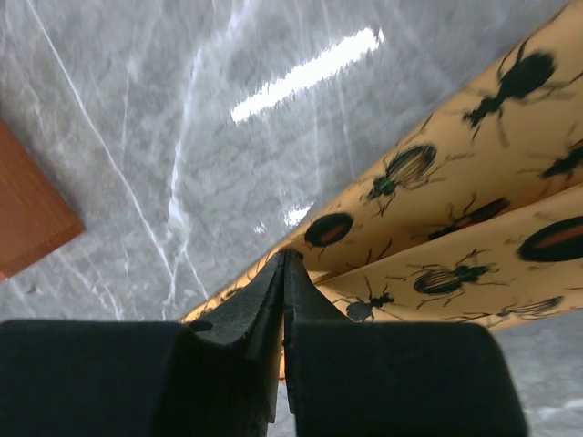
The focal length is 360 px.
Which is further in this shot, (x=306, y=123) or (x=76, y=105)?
(x=76, y=105)

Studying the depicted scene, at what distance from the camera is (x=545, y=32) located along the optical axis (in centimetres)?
7.9

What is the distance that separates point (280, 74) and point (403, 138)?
0.144 ft

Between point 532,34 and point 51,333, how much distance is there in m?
0.105

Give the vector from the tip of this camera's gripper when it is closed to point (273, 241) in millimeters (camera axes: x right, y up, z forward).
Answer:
(-5, 8, 5)

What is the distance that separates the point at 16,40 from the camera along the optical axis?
15.9 cm

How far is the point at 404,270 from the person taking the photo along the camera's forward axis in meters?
0.127

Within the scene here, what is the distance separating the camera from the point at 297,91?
114mm

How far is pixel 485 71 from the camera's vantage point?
0.089 metres

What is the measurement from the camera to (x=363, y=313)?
14.6 cm

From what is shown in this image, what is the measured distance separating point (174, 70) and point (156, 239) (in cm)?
9.6

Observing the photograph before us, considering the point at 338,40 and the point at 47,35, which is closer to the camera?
the point at 338,40

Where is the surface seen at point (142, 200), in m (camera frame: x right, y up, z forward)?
(-0.078, 0.008, 0.180)

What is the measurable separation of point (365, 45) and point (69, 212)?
19.9cm

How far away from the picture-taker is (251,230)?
0.157 meters

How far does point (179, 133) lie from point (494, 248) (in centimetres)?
12.2

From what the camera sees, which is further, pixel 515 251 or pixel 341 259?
pixel 341 259

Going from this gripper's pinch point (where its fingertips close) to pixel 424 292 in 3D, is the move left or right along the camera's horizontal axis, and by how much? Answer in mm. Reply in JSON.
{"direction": "right", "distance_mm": 50}

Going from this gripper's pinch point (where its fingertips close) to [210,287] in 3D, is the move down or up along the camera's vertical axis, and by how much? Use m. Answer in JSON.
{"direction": "down", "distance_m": 0.020}

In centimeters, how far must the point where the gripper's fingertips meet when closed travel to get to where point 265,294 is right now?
5.1

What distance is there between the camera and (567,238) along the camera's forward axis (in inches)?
3.80

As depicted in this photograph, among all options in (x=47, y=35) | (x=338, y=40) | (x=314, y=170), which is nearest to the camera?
(x=338, y=40)

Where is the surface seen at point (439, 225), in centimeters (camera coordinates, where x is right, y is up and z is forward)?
(4.5, -0.3, 11.4)

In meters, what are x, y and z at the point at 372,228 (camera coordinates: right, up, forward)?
(0.026, -0.004, 0.125)

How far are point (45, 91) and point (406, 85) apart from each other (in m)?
0.168

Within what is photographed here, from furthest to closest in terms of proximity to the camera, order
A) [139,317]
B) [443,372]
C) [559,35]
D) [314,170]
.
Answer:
1. [139,317]
2. [314,170]
3. [559,35]
4. [443,372]

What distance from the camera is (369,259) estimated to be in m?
0.134
